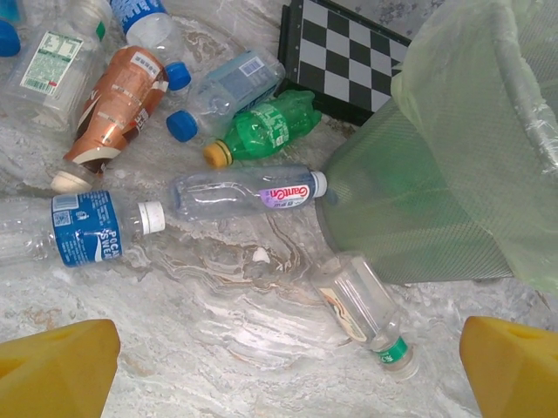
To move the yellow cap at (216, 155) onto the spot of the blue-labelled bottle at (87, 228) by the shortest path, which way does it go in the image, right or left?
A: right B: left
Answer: B
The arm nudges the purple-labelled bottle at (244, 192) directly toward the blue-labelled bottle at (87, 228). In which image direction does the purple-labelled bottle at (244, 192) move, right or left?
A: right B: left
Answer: B
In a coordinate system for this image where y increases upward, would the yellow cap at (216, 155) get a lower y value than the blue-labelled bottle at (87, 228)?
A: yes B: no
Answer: B
